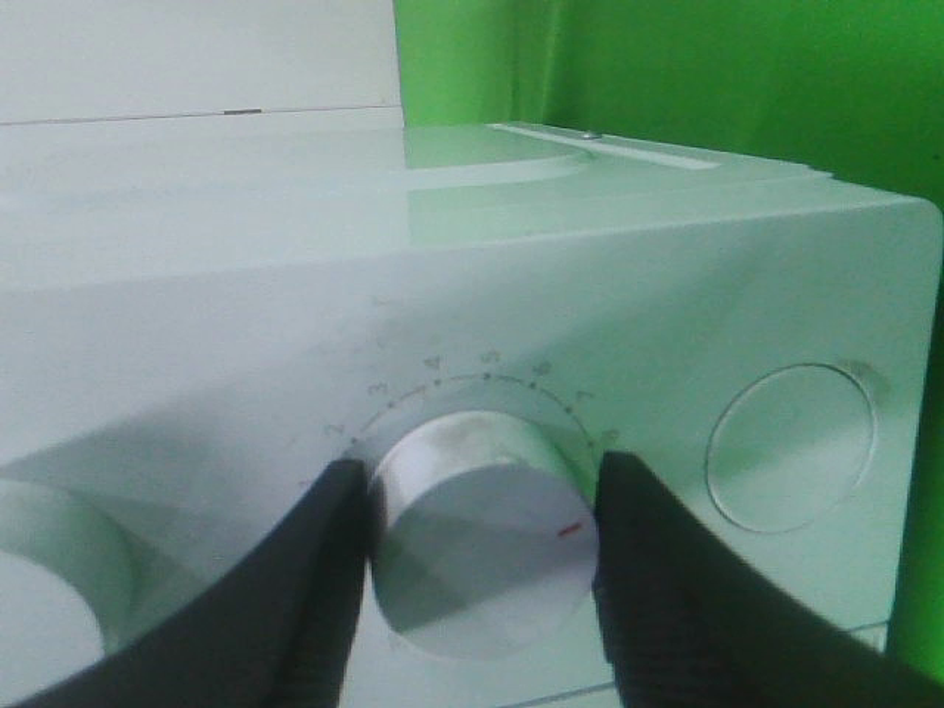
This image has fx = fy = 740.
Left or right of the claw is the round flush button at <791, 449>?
right
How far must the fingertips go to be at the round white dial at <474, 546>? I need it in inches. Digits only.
0.4
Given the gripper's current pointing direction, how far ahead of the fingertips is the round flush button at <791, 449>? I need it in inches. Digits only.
0.6
